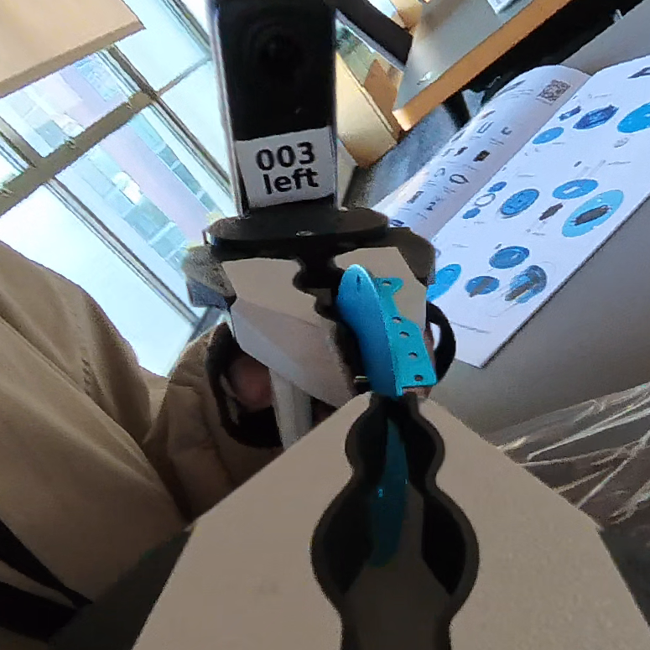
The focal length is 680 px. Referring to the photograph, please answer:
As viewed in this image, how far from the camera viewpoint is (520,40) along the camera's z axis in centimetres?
106.1

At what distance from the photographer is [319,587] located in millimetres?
81

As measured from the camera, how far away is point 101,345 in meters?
0.41

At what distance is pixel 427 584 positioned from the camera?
26.1 centimetres

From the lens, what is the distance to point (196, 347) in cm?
36.7

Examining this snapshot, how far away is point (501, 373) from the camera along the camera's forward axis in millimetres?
350

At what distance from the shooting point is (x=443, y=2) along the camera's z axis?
6.071 ft

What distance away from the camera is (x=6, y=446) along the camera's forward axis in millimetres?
304

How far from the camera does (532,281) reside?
15.81 inches
